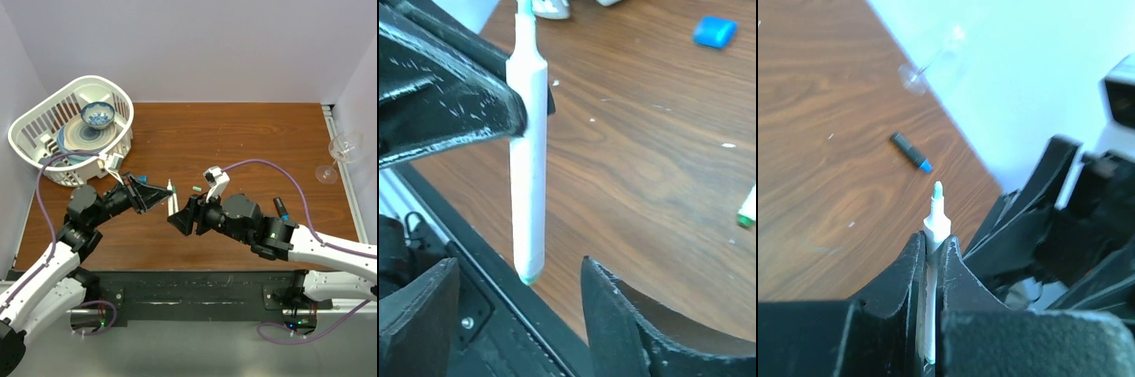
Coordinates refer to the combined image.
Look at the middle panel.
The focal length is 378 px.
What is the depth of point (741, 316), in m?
0.295
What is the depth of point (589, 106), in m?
0.442
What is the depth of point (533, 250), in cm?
15.3
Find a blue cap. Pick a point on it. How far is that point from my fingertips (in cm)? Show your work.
Where the fingertips would meet: pixel (518, 266), depth ≈ 14.9 cm
Blue cap: pixel (714, 31), depth ≈ 35.7 cm
Forward = object depth - fingertip depth = 35.7 - 14.9 = 20.8 cm
Right of the fingertips ≈ 18.6 cm
Down from the fingertips ≈ -20.0 cm
Total distance = √(forward² + right² + down²) = √(20.8² + 18.6² + (-20.0)²) = 34.3 cm
